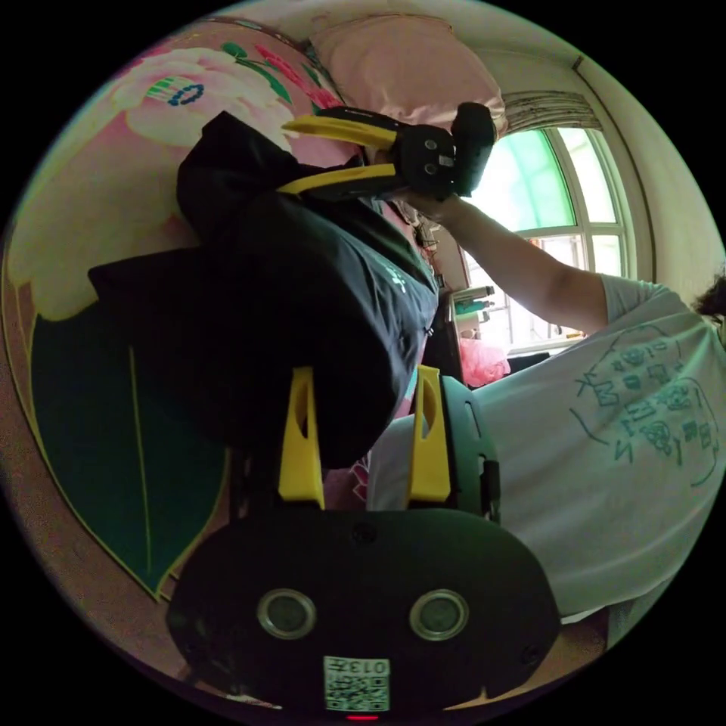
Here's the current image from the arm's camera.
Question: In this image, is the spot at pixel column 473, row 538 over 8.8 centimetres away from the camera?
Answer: Nope.

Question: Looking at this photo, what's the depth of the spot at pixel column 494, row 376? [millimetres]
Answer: 1179 millimetres, roughly.

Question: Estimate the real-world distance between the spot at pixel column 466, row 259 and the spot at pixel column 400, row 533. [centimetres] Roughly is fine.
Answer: Estimated: 175 centimetres.

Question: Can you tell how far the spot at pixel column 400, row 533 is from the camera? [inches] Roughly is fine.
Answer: About 2 inches from the camera.

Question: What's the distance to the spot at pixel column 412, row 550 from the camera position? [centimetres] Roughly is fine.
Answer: It's 4 centimetres away.

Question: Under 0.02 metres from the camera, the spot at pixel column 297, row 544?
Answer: Nope.

